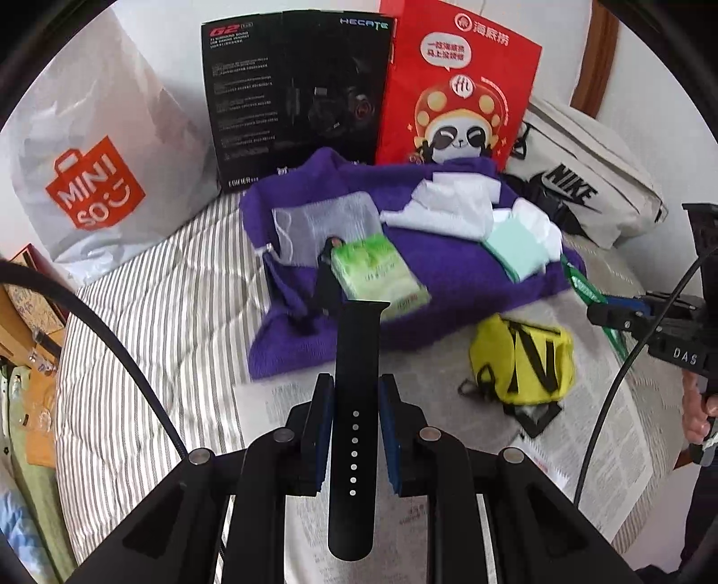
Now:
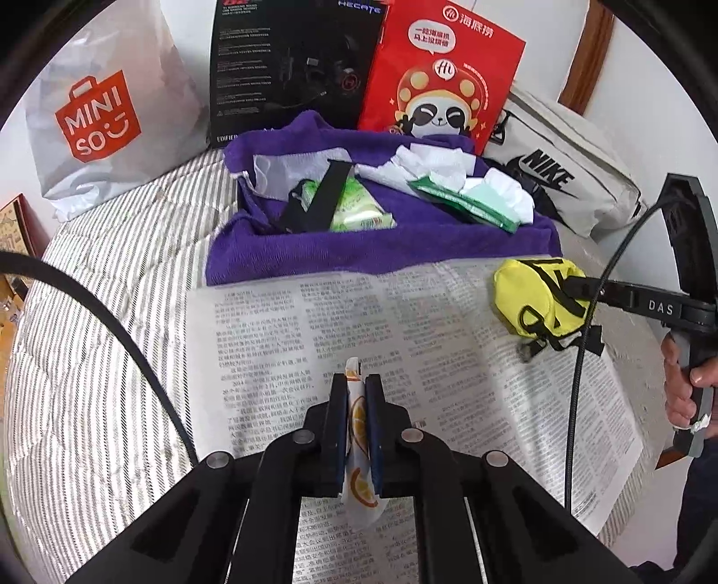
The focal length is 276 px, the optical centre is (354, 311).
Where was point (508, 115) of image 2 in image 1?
[528, 127]
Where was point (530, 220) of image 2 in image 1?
[558, 256]
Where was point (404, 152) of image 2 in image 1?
[428, 186]
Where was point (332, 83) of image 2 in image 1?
[345, 112]
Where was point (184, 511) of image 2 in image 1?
on the gripper
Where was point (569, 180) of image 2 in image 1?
[592, 195]
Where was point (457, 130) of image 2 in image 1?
[478, 151]
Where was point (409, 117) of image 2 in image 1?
[429, 142]
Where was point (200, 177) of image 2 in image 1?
[218, 233]
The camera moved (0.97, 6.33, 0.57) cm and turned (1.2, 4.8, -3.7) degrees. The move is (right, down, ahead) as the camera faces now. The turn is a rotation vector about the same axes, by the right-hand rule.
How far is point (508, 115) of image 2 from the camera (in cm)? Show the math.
In image 1: (528, 127)
Lens distortion: too large to triangulate
Depth ≈ 32.5 cm
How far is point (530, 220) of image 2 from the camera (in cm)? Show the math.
In image 1: (558, 256)
Lens distortion: too large to triangulate
Depth ≈ 24.8 cm
